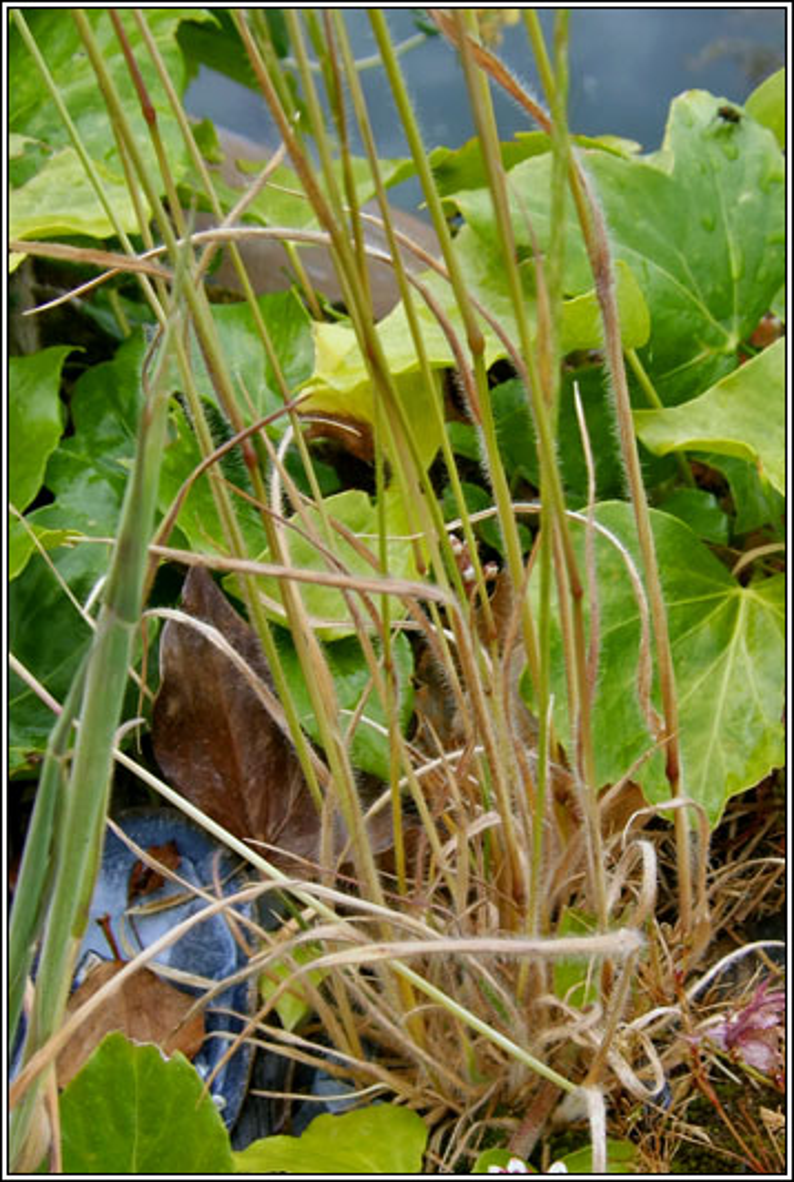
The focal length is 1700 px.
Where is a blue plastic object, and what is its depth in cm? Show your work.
Pixel: (191, 945)
Edge pixels: (134, 810), (236, 1118)
Span in the image = √((236 − 134)² + (1118 − 810)²) = 324 px
Actual span ≈ 7.8 cm
Depth = focal length × actual span ÷ span in the image = 1700 × 7.8 ÷ 324 = 40.9 cm
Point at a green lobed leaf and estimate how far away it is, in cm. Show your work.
Pixel: (400, 347)
Edge pixels: (307, 386), (635, 280)
Span in the image = √((635 − 307)² + (386 − 280)²) = 345 px
Actual span ≈ 8.5 cm
Depth = focal length × actual span ÷ span in the image = 1700 × 8.5 ÷ 345 = 41.9 cm
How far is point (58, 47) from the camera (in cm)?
50.9
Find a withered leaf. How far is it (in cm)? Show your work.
Pixel: (231, 735)
Edge pixels: (185, 582), (293, 868)
Span in the image = √((293 − 185)² + (868 − 582)²) = 306 px
Actual span ≈ 7.4 cm
Depth = focal length × actual span ÷ span in the image = 1700 × 7.4 ÷ 306 = 41.1 cm
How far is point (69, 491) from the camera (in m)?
0.467
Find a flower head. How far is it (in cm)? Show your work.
Pixel: (755, 1030)
Edge pixels: (744, 1061), (768, 983)
Span in the image = √((768 − 744)² + (1061 − 983)²) = 82 px
Actual span ≈ 1.7 cm
Depth = focal length × actual span ÷ span in the image = 1700 × 1.7 ÷ 82 = 35.2 cm
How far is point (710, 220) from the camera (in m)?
0.452
